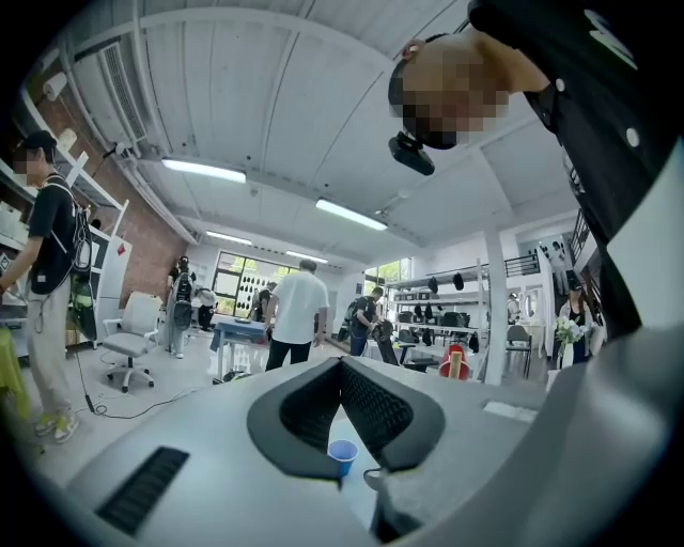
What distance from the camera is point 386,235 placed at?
3.610 m

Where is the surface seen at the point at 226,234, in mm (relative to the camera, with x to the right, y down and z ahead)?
(-3123, -1103, 3784)

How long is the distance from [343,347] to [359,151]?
15.954ft

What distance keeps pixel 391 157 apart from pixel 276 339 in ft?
7.909

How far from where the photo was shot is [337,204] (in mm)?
2191

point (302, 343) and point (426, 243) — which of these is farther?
point (426, 243)

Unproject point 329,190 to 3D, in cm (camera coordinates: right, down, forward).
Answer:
(-18.2, -135.7, 241.6)

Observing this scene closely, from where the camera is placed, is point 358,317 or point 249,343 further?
point 358,317

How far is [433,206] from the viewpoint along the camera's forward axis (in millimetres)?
2408

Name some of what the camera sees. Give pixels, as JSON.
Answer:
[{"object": "blue cup", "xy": [342, 456]}]

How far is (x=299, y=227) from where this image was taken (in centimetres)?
369.8

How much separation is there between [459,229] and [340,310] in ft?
14.678

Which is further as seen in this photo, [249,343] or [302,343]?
[249,343]

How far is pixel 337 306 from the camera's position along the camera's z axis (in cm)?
583.1

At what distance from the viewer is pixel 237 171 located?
1612 mm

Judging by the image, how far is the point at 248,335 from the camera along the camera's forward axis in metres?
1.848

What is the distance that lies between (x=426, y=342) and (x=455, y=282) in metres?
1.067

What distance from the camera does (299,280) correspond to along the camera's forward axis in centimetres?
156.3
